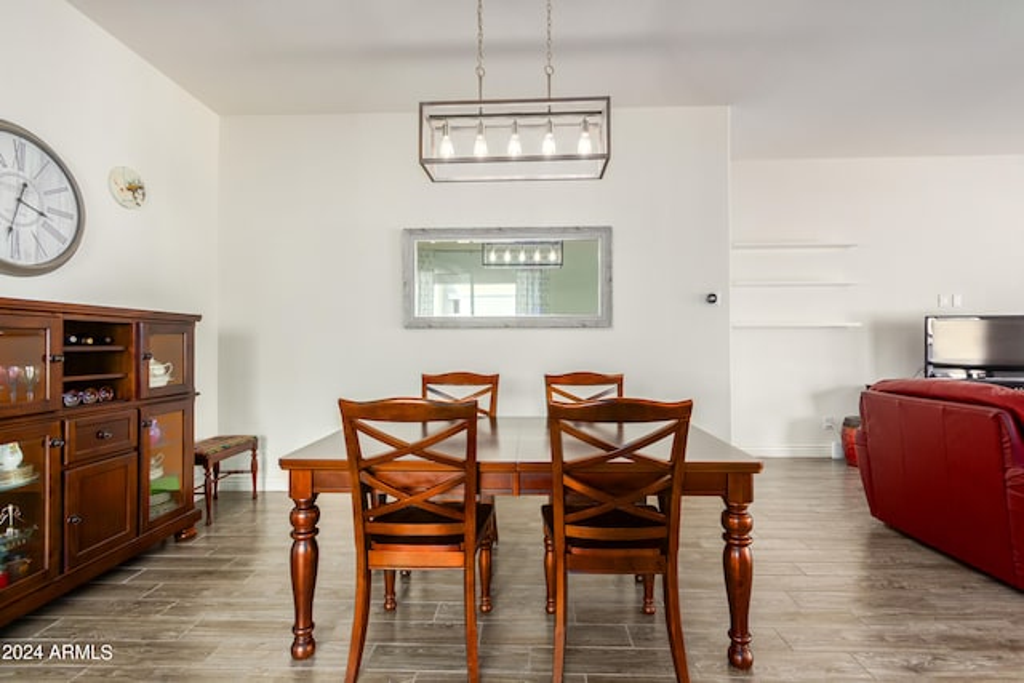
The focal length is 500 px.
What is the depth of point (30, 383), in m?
1.950
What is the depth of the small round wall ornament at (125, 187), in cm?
292.6
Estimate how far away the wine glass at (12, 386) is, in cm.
189.4
